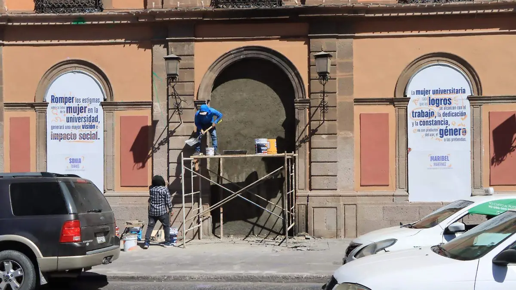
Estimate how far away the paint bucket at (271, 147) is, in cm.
1264.1
